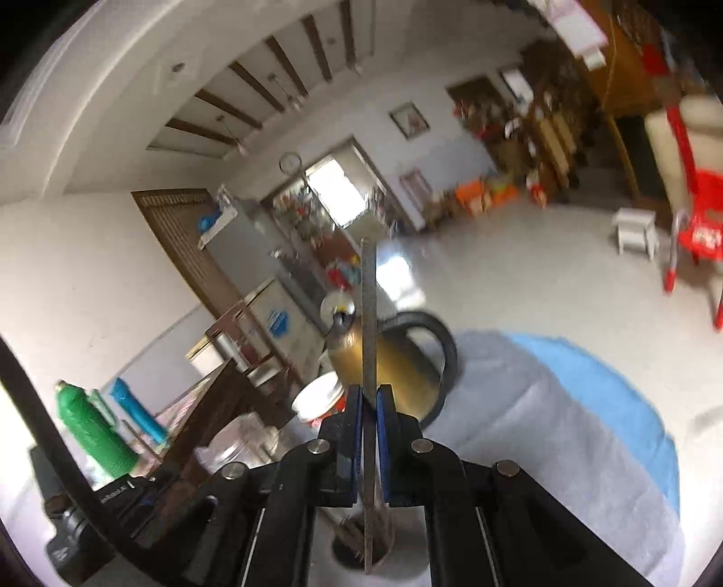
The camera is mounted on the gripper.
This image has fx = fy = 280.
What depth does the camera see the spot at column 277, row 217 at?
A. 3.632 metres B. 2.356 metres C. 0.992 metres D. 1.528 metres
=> A
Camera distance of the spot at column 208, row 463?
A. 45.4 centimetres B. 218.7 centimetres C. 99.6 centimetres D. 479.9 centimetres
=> A
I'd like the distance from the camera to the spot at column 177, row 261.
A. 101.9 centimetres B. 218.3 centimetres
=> B
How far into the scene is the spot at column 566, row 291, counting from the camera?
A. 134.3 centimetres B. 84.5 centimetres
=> A
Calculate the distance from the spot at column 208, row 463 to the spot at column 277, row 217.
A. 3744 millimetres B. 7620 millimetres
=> A
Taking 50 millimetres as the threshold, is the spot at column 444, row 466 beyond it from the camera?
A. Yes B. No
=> A
